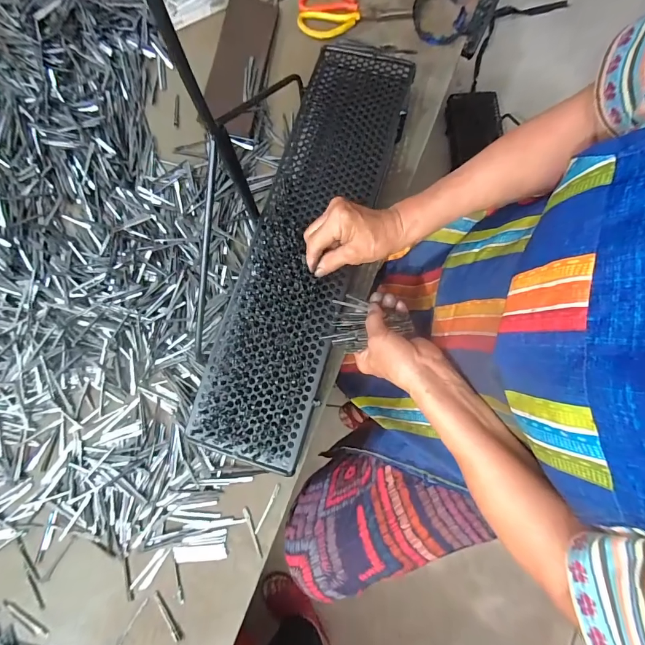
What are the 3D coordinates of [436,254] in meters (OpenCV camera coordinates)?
(0.159, -0.096, 0.485)

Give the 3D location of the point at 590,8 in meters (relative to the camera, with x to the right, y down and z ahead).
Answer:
(0.863, -1.011, 1.118)

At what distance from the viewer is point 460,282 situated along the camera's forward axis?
1.291ft

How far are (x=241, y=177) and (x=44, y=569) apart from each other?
58.4 centimetres

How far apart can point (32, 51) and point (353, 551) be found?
96.0cm

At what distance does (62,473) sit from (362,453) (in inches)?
16.87

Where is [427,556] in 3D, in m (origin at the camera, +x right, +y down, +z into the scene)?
(0.127, 0.281, 0.417)

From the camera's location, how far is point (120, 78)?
2.000ft

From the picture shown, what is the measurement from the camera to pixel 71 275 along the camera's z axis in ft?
1.740

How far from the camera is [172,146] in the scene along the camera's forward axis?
0.585 m

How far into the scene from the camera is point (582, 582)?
24.7cm

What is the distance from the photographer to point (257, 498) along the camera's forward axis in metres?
0.479

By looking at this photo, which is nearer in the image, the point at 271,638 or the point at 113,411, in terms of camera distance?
the point at 113,411

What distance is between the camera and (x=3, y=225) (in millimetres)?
546

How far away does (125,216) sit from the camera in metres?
0.551

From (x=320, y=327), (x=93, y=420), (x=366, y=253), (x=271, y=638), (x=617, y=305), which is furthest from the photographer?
(x=271, y=638)

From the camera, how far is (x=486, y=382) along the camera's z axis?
335 millimetres

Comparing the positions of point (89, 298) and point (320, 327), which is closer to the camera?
point (320, 327)

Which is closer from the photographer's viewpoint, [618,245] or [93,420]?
[618,245]

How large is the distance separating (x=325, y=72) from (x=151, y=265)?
1.278ft

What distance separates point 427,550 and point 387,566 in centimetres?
5.1

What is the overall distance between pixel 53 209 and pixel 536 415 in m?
0.718

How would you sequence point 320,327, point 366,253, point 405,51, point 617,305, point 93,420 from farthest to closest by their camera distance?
point 405,51 → point 93,420 → point 320,327 → point 366,253 → point 617,305
